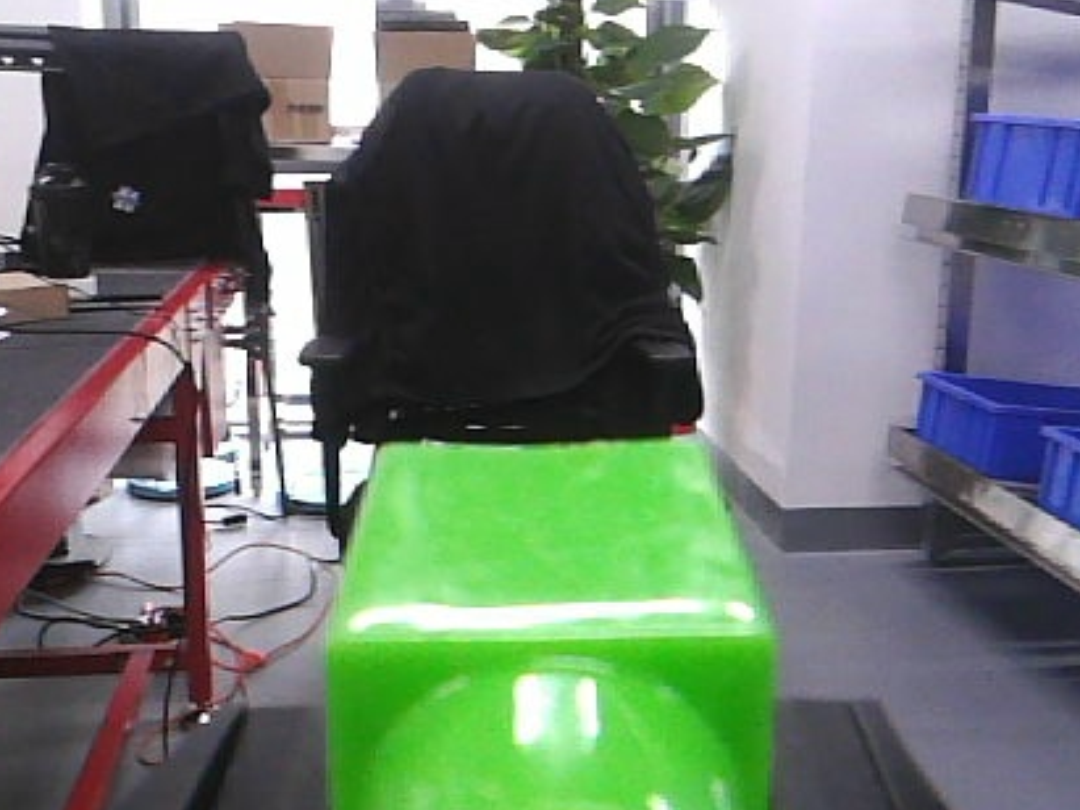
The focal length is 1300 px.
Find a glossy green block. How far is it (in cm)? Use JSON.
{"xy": [550, 645], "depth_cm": 8.8}
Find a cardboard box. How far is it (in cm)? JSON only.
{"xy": [24, 293], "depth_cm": 193.7}
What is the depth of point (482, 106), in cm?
202.7
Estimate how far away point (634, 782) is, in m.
0.08
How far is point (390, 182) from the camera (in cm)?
203.7
